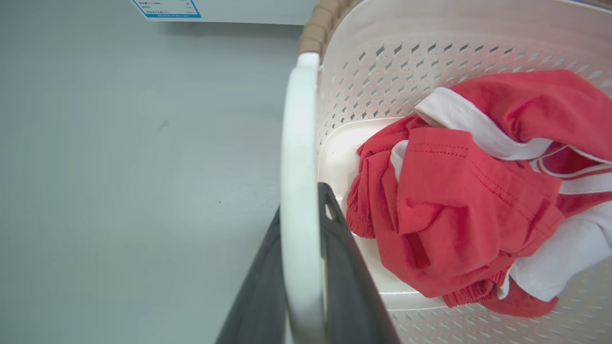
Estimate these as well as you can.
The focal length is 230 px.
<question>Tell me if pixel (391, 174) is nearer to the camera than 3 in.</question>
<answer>no</answer>
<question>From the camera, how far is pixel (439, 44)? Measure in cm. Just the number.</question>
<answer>16.3</answer>
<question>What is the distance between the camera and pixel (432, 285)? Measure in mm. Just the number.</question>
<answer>166</answer>
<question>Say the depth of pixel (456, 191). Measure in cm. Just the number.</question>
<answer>14.0</answer>
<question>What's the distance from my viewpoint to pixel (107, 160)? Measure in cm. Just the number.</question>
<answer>30.6</answer>
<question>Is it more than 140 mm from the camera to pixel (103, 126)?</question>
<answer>yes</answer>
